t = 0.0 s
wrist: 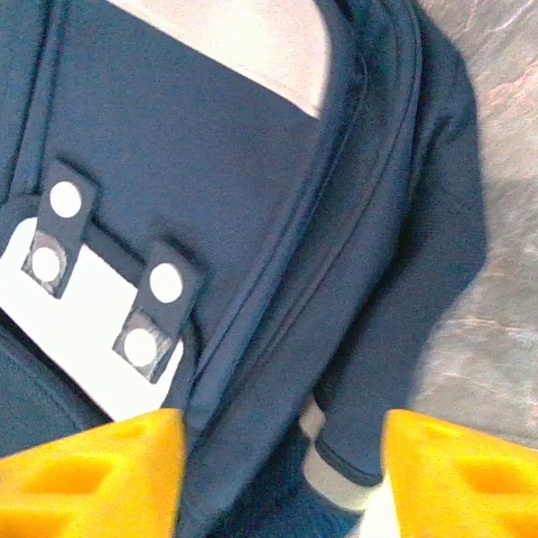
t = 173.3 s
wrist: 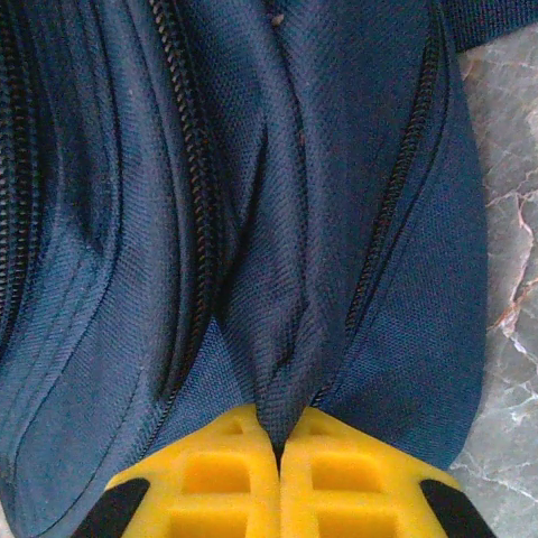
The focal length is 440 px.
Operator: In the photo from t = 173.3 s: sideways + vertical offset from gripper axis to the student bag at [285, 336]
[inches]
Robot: left 0.0, up 1.1
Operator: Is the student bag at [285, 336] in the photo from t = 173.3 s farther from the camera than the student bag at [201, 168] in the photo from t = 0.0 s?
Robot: No.
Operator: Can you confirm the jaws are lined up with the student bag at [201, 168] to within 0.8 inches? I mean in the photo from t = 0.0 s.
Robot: No.
